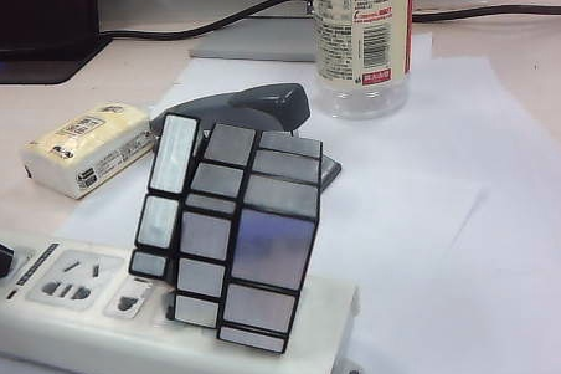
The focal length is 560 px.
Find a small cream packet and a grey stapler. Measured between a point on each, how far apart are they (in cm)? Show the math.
Small cream packet: pixel (87, 144), depth ~ 37.2 cm
Grey stapler: pixel (245, 107), depth ~ 33.4 cm
Gap across the image ~ 10.4 cm
Depth gap = 37.2 - 33.4 = 3.8 cm
Total distance = sqrt(gap across the image**2 + depth gap**2) = sqrt(10.4**2 + 3.8**2) = 11.1 cm
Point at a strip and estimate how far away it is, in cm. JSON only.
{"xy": [128, 337], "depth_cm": 22.4}
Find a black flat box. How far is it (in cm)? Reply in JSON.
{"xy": [16, 1], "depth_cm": 62.3}
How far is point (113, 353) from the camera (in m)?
0.23
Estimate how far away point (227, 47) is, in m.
0.53
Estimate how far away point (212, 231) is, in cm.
18.7
